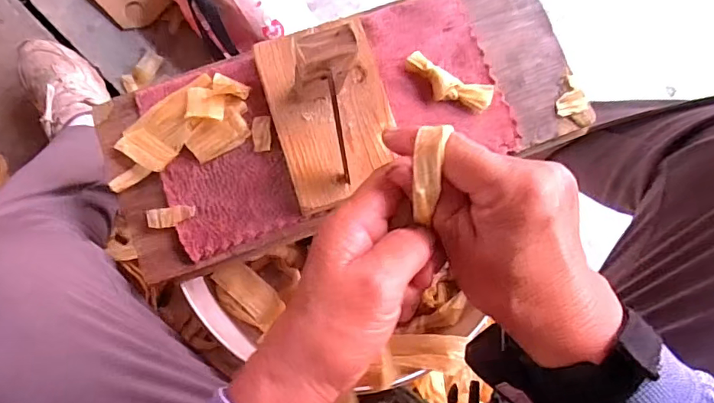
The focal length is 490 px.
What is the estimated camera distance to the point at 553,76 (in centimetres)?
42.4

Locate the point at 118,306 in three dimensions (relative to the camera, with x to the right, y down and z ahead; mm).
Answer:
(-177, 78, 348)

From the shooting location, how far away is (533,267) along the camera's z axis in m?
0.24

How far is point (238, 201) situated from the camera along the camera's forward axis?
38.7cm

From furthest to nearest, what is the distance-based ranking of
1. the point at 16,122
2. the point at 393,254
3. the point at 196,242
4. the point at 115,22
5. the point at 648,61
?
the point at 648,61 > the point at 115,22 > the point at 16,122 > the point at 196,242 > the point at 393,254

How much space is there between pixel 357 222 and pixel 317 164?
0.14 metres

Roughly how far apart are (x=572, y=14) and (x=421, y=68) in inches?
23.92

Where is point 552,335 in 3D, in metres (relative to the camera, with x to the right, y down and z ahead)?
(0.095, 0.066, 0.248)

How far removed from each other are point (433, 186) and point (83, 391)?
0.26m

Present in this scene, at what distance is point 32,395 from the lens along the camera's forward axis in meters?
0.28

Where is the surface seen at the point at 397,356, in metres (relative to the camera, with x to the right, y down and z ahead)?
(0.033, 0.131, 0.416)

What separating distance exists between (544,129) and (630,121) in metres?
0.10

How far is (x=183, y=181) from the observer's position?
385 millimetres

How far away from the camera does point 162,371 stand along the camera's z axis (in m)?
0.34

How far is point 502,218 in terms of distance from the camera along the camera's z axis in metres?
0.23

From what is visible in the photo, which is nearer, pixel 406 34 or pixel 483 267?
pixel 483 267

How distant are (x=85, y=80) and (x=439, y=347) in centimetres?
56.0

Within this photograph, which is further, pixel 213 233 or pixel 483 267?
pixel 213 233

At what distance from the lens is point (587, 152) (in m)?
0.51

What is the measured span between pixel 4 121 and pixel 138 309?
19.54 inches

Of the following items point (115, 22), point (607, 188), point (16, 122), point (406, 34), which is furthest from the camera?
point (115, 22)

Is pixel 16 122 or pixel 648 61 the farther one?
pixel 648 61

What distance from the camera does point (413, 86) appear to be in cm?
41.2
